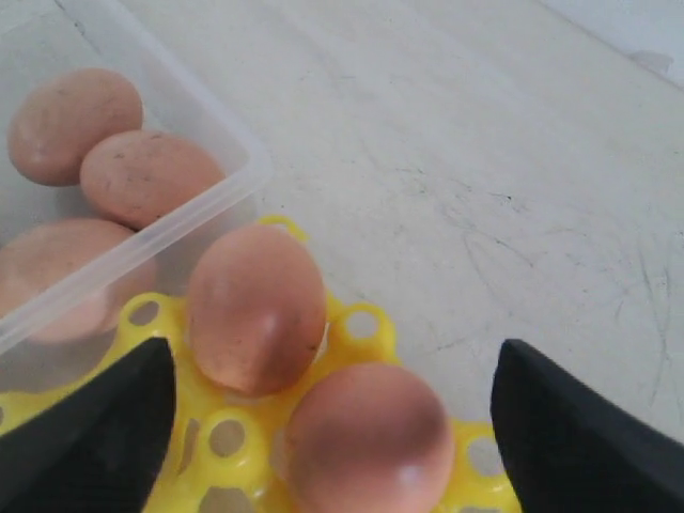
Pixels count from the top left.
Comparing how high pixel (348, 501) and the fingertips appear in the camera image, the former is lower.
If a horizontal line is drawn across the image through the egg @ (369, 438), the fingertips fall above it.
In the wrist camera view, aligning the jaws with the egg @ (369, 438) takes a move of 0.3 in right and 0.6 in down.
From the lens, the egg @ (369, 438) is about 4.8 in away.
